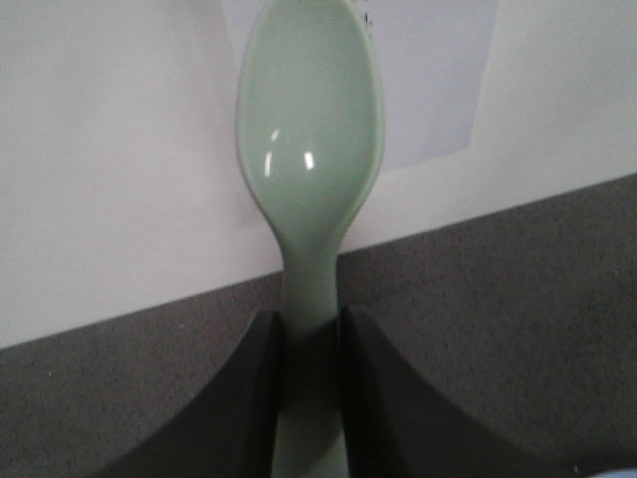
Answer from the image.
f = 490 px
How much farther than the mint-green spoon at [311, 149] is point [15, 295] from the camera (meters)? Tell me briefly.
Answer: By about 0.388 m.
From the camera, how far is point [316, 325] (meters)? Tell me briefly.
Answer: Close to 0.110 m.
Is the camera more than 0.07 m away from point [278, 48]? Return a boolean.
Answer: true
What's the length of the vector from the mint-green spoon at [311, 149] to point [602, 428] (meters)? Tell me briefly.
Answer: 0.424 m
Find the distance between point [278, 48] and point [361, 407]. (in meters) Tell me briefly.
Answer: They're about 0.078 m apart.
